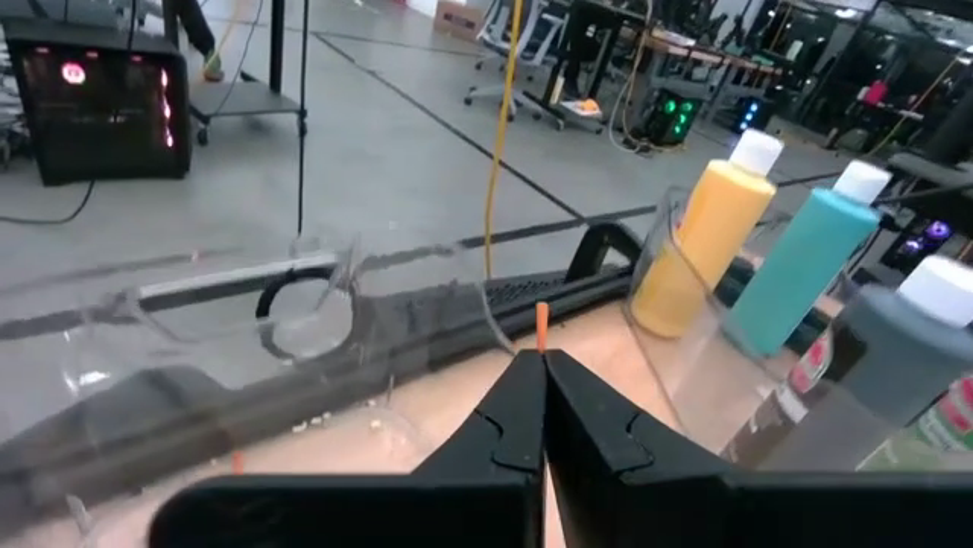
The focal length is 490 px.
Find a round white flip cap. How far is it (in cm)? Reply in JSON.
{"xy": [757, 149], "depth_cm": 33.0}
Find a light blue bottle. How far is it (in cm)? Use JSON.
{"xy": [836, 219], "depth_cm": 35.1}
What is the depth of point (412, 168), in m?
2.60
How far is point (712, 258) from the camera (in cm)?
36.0
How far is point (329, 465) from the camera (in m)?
0.23
